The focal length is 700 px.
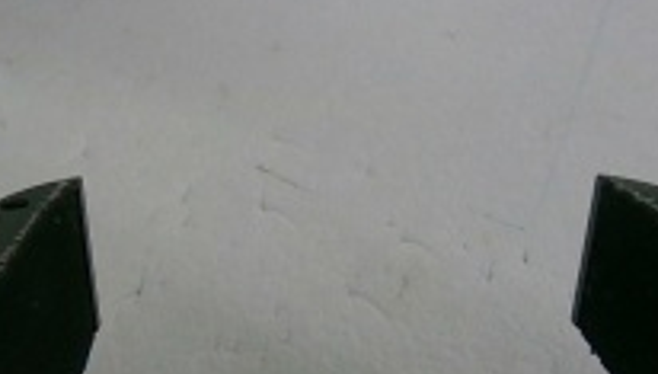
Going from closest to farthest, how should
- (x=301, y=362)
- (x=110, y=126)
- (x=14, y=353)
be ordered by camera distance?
(x=14, y=353) < (x=301, y=362) < (x=110, y=126)

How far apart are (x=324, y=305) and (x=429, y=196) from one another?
39 mm

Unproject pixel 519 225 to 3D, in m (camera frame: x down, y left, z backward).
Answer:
(0.009, -0.044, -0.165)

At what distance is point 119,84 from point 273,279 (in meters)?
0.070

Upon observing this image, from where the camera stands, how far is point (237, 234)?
15.6 centimetres

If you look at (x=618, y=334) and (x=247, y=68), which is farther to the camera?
(x=247, y=68)

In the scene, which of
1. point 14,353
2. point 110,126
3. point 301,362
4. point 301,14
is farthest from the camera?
point 301,14

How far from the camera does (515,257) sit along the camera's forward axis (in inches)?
6.26

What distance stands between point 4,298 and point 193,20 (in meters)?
0.137

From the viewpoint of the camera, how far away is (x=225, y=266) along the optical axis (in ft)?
0.493

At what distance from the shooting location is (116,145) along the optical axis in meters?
0.168

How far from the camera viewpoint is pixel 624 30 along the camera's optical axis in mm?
211

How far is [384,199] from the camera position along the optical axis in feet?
0.543

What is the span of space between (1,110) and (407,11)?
115 millimetres

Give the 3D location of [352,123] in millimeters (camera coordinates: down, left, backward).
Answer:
(-16, -6, -180)

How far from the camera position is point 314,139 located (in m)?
0.175

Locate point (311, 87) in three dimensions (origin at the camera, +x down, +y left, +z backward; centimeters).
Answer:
(-2.6, 0.5, -18.6)

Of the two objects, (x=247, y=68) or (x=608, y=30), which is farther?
(x=608, y=30)

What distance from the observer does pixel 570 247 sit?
0.532ft

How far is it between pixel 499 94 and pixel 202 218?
8.7 cm

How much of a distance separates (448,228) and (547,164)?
0.110ft

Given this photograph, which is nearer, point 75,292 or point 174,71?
point 75,292

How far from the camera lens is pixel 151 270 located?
14.8cm
